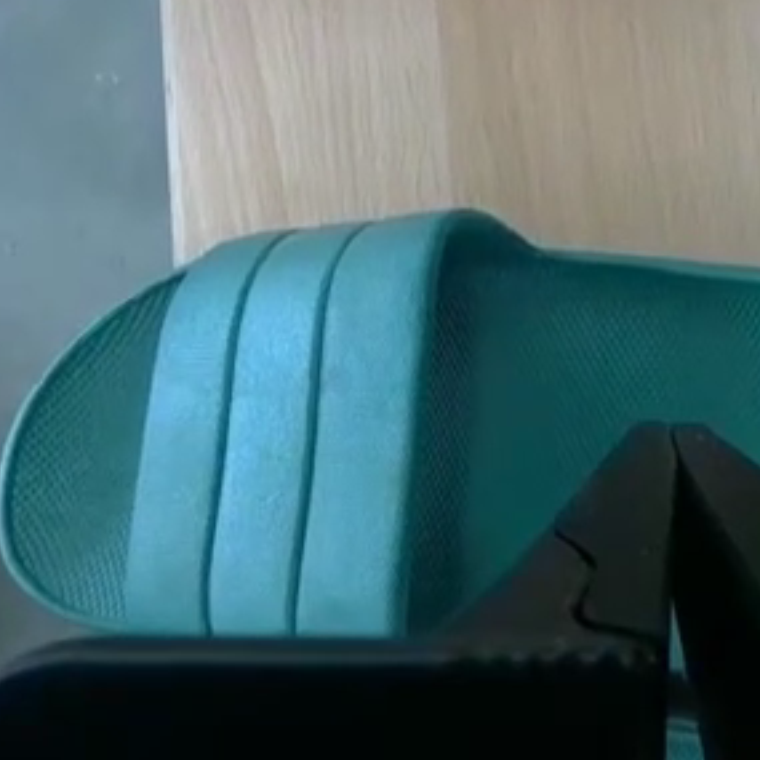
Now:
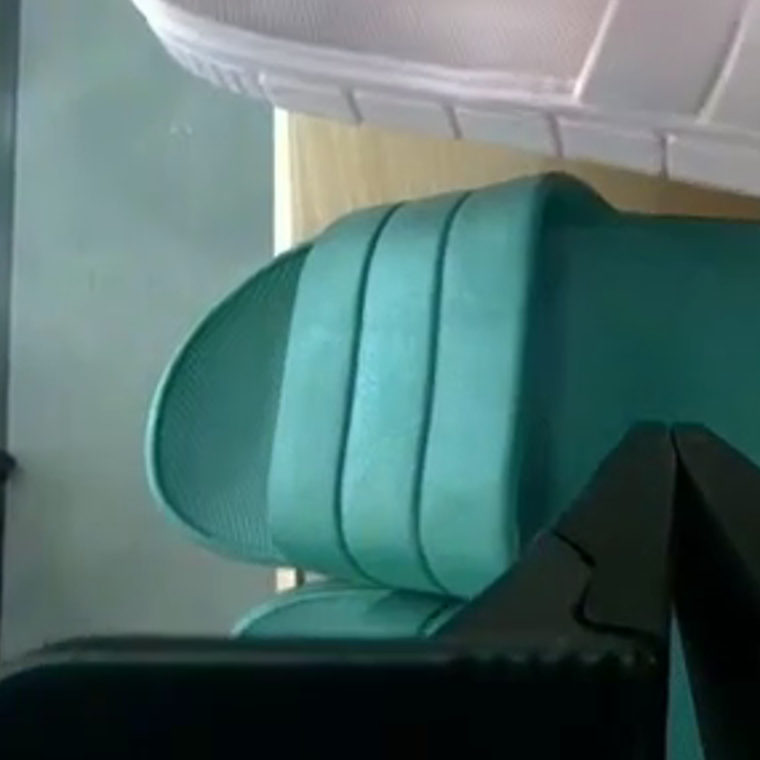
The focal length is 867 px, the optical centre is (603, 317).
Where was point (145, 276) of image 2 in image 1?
[71, 231]
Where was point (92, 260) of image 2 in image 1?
[13, 214]
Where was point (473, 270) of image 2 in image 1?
[356, 326]
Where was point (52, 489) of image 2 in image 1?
out of view
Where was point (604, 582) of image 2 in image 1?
on the gripper
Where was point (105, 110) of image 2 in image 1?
[20, 53]
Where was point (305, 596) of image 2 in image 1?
hidden
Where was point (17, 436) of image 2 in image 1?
out of view
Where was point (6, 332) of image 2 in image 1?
out of view
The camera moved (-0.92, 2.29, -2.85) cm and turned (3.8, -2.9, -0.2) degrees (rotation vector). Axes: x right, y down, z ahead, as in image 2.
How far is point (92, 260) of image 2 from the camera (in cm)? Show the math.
In image 1: (13, 214)
Lens distortion: too large to triangulate
Depth ≈ 159.9 cm
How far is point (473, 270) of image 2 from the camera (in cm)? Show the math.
In image 1: (356, 326)
Lens distortion: small
Without the rotation = (356, 326) rotated by (-3.8, 2.9, 0.2) degrees = (402, 382)
Disparity in y = 382 - 270 = 112 px
Pixels from centre = 382 - 317 = 65 px
Depth = (focal length · move down - pixels from centre · move ahead) / disparity = (867 · 2.29 - 65 · (-2.85)) / 112 = (1985.43 - (-185.25)) / 112 = 2170.68 / 112 = 19.4 cm
